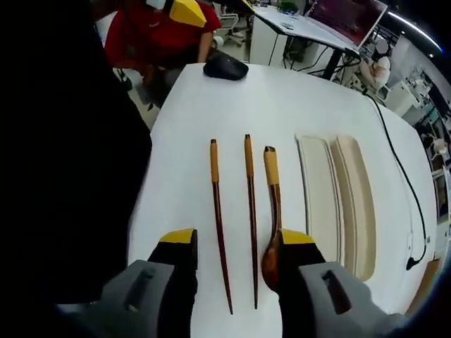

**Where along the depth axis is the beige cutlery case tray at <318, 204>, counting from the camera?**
The beige cutlery case tray at <318, 204> is at a depth of 7 inches.

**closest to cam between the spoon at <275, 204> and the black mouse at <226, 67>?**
Between the spoon at <275, 204> and the black mouse at <226, 67>, the lens is nearest to the spoon.

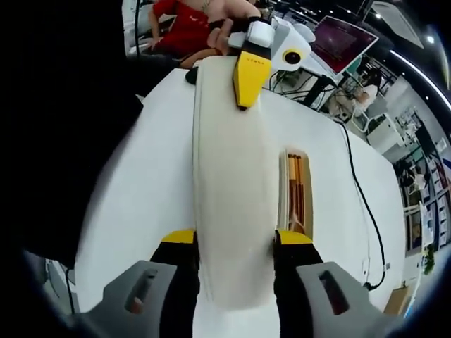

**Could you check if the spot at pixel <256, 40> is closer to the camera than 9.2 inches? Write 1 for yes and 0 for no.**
1

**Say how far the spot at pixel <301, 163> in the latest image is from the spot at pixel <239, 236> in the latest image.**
distance from the spot at pixel <301, 163> in the latest image to the spot at pixel <239, 236> in the latest image is roughly 9 inches

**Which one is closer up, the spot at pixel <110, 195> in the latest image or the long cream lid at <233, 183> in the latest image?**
Depth-wise, of the spot at pixel <110, 195> in the latest image and the long cream lid at <233, 183> in the latest image, the nearer is the long cream lid at <233, 183> in the latest image.

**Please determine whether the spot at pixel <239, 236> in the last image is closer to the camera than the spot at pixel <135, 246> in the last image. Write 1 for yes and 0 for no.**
1

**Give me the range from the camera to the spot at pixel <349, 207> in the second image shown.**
Looking through the camera, the spot at pixel <349, 207> in the second image shown is about 10 inches away.

